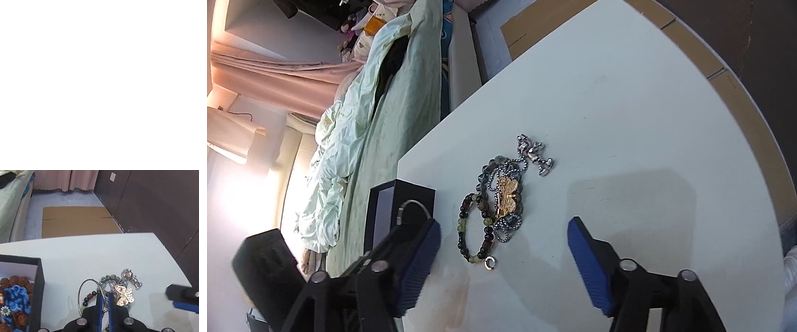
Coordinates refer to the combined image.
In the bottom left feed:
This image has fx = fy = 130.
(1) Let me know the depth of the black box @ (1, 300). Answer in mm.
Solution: ~122mm
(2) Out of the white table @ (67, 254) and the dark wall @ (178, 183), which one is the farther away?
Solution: the dark wall
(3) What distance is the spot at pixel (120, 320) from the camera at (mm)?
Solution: ~74mm
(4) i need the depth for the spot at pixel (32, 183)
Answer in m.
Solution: ~1.205m
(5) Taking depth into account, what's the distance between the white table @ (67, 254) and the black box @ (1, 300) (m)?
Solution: ~0.155m
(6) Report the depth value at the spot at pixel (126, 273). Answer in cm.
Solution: ~24.1cm
